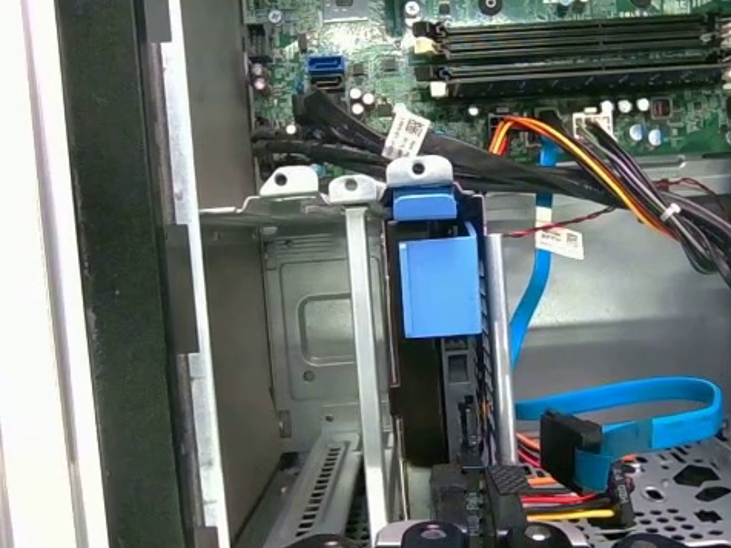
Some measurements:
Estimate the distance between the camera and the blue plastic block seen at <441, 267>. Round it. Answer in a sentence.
Looking through the camera, the blue plastic block seen at <441, 267> is about 6 inches away.
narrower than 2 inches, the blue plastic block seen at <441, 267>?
yes
